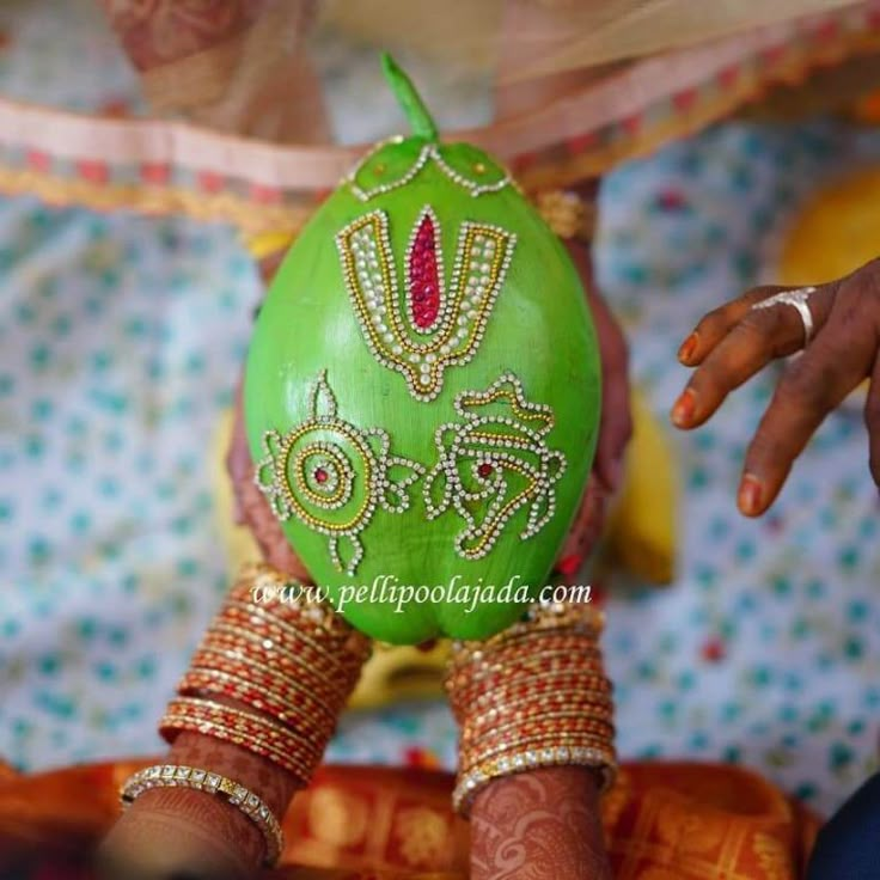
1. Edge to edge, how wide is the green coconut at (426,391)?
5.7 inches.
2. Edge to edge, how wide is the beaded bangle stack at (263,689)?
2.6 inches.
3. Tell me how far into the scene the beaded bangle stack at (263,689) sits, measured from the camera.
32.4 inches.
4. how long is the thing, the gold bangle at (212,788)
2.5 inches.
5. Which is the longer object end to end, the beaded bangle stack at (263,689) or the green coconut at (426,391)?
The green coconut.
